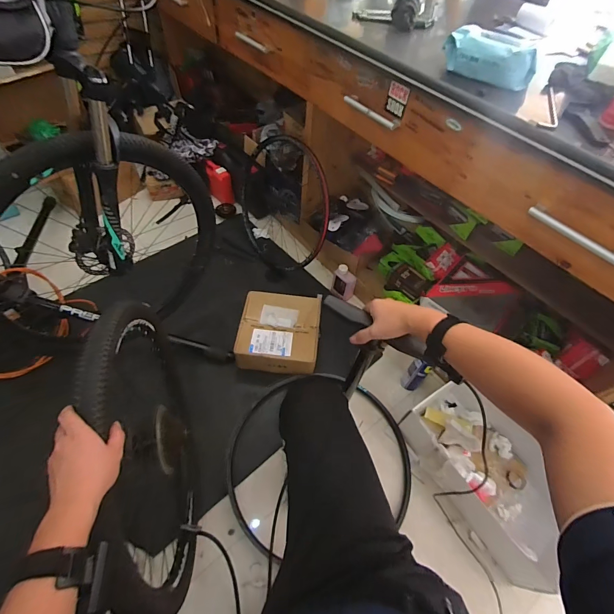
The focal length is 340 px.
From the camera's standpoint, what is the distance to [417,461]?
3.537 ft

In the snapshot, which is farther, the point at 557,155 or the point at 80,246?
the point at 80,246

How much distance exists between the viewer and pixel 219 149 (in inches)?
66.97

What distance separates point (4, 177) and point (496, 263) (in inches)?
51.95

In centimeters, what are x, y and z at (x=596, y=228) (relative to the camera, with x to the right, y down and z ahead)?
(55.3, -15.0, 64.2)

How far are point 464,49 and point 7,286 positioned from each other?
1.415 metres

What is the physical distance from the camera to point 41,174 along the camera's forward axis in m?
0.689

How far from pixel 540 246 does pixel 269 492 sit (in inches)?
38.48

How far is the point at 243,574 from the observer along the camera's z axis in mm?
895

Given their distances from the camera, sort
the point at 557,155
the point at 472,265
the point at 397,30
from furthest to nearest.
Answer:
the point at 472,265
the point at 397,30
the point at 557,155

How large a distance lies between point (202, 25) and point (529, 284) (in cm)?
172.9

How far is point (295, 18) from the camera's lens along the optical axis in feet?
3.108

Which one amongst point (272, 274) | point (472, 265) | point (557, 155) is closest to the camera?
point (557, 155)

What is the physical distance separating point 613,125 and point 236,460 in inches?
47.67

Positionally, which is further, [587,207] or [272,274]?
[272,274]

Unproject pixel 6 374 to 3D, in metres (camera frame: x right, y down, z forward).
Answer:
(-1.029, 0.230, 1.152)

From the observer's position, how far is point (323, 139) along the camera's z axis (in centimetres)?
123.6

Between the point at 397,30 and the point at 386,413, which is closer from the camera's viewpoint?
the point at 397,30

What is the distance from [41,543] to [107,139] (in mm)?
691

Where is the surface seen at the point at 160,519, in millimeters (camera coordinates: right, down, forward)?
(-380, 552, 876)

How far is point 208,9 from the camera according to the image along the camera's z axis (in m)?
1.309

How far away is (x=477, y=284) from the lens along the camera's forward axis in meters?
1.222

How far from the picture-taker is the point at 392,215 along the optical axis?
4.779 ft
